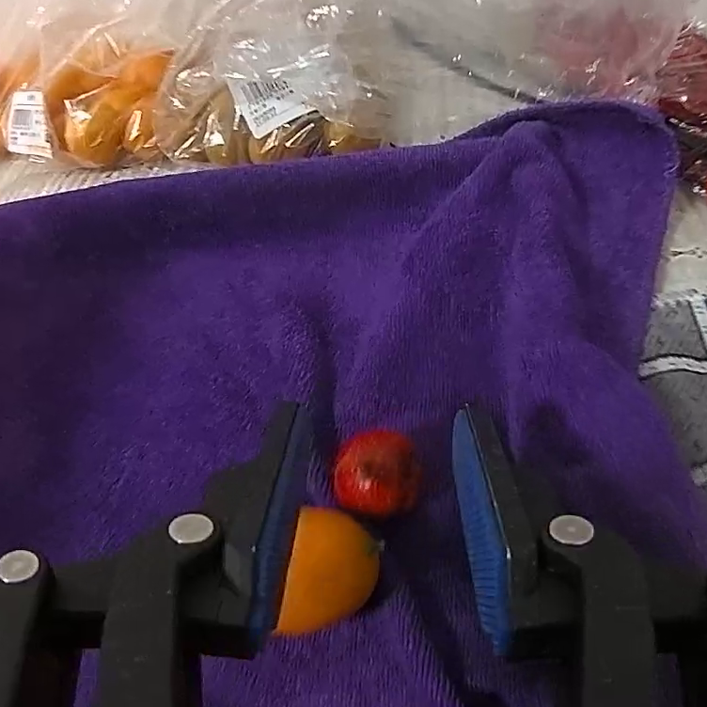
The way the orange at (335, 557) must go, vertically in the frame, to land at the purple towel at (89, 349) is up.
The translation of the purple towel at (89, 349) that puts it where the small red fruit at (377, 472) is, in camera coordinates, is 0.110 m to the right, 0.022 m down and 0.060 m back.
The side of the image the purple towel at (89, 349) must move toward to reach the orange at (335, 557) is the right.
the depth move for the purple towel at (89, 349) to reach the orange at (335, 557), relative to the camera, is closer
